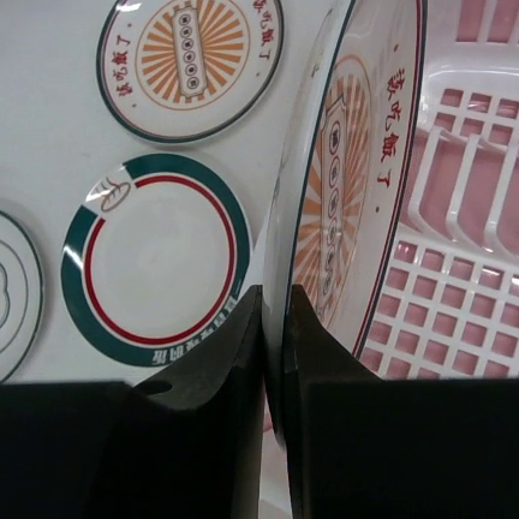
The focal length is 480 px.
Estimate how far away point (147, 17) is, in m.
0.436
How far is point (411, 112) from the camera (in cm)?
22.5
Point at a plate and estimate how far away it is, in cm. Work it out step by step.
Position in the image: (157, 242)
Edges: (81, 331), (226, 186)
Apparent span = √((226 - 81)² + (331 - 186)²) = 205 px
Real span ≈ 17.3 cm
Distance from the camera = focal length × real span / apparent span = 480 × 17.3 / 205 = 40.5 cm
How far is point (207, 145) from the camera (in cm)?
40.6
